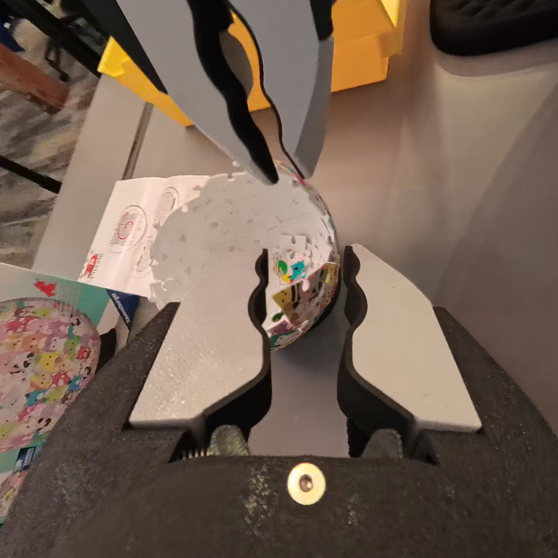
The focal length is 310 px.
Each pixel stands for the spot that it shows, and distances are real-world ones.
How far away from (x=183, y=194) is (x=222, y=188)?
167mm

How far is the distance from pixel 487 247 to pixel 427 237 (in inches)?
1.59

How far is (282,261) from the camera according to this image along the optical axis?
0.226 metres

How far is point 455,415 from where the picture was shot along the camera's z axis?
0.061 m

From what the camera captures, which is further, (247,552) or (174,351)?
(174,351)

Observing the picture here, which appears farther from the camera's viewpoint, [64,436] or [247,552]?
[64,436]

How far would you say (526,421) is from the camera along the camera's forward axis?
0.059 metres

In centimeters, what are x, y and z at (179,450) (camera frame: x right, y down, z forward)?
(-1.8, 3.2, 6.2)

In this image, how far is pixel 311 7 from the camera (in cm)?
9.1

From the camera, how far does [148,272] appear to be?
0.360 meters

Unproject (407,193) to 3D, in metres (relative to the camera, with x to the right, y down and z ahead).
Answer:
(0.104, -0.069, 0.235)

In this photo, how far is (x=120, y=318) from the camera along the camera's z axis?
0.343 m

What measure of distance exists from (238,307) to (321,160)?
23.5cm

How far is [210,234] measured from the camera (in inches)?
9.07

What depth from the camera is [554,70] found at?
202 mm

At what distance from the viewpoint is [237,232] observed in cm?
23.2

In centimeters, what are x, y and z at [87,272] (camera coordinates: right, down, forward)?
(-24.2, -1.0, 42.0)

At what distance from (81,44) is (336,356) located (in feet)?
6.728

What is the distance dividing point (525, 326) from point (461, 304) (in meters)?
0.038

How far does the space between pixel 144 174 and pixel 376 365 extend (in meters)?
0.438
